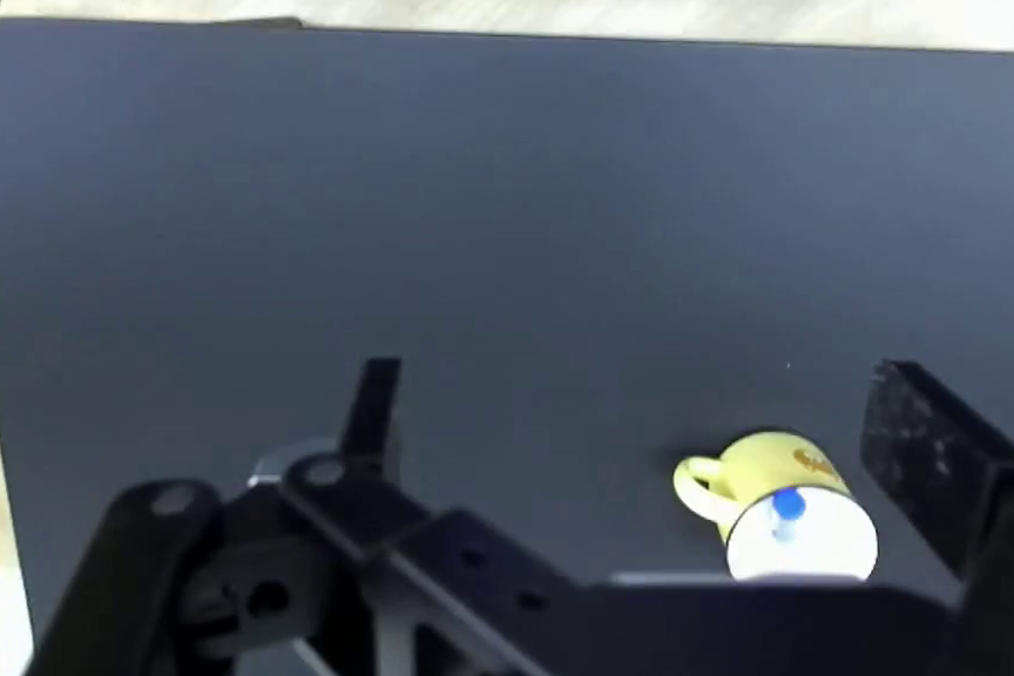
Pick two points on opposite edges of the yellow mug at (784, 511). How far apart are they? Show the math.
Real size ≈ 8.6 cm
Endpoints: (727, 551), (838, 475)
Size in the image = √((838 − 727)² + (551 − 475)²) = 135 px
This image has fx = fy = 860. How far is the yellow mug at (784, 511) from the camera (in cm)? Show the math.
Depth = focal length × real size / size in the image = 860 × 8.6 / 135 = 54.8 cm
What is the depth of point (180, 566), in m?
0.097
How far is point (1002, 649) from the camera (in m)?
0.075
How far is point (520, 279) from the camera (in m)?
0.588
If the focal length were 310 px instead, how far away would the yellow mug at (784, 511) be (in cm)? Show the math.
Depth = focal length × real size / size in the image = 310 × 8.6 / 135 = 19.7 cm
